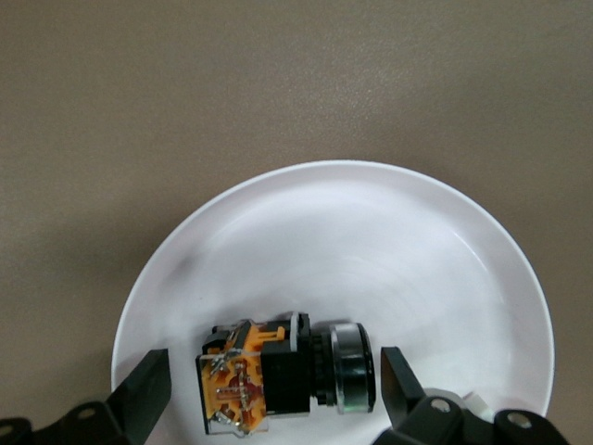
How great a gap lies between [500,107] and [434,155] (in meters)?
0.036

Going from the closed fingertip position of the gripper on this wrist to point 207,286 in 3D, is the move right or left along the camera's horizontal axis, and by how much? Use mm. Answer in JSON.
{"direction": "left", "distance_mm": 28}

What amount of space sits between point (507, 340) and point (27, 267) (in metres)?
0.215

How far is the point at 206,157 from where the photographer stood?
151 millimetres

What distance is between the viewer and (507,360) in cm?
16.3

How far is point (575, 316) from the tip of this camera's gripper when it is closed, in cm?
14.6

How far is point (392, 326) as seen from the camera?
6.42 inches

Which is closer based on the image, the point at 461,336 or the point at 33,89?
the point at 33,89

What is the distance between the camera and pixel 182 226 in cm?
13.5

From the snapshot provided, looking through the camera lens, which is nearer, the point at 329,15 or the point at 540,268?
the point at 329,15

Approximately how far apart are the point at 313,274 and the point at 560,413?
146mm

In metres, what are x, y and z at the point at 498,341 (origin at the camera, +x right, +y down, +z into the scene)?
(0.092, 0.054, 0.163)

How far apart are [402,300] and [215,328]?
8.4cm

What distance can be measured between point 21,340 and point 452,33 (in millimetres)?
229

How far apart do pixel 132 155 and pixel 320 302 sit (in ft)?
0.335

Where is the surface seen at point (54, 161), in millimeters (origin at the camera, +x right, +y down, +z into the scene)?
(-102, -26, 148)

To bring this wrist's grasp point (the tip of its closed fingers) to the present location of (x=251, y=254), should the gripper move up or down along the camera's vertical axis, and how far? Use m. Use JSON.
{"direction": "up", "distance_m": 0.047}

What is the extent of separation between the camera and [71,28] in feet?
0.463

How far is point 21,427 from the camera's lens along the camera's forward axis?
0.318 feet

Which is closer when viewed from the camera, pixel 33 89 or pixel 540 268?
pixel 33 89

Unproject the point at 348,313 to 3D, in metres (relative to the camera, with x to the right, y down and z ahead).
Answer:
(0.023, 0.040, 0.161)

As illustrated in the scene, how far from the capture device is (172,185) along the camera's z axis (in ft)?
0.499

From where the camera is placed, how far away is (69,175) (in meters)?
0.149

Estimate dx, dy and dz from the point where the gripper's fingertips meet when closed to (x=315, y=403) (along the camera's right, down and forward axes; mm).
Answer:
(19, 24, 2)

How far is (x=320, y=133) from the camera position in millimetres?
153
